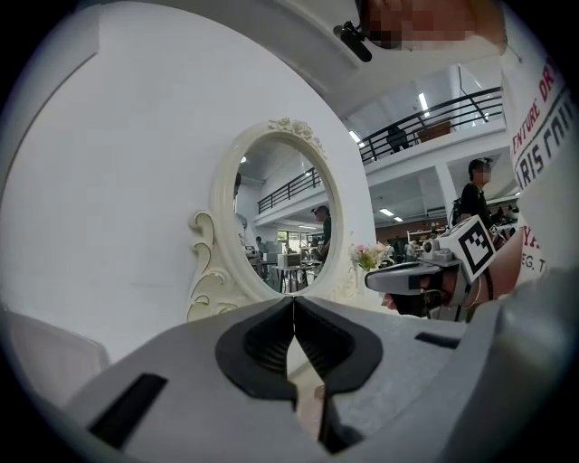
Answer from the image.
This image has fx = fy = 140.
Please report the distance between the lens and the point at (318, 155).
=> 550 mm
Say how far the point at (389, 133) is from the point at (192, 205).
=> 4317 mm
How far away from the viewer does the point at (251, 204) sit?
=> 373 mm
